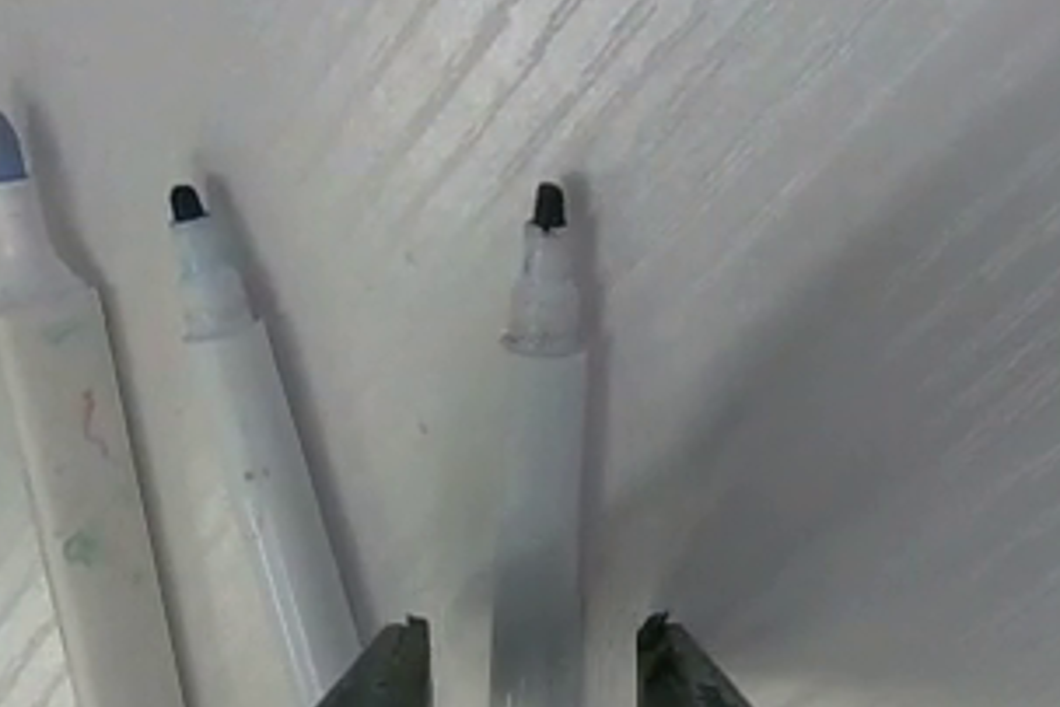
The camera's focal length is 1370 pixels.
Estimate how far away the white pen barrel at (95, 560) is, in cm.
16.3
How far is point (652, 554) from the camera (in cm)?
14.7
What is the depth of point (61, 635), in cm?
16.7
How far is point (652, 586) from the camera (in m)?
0.15
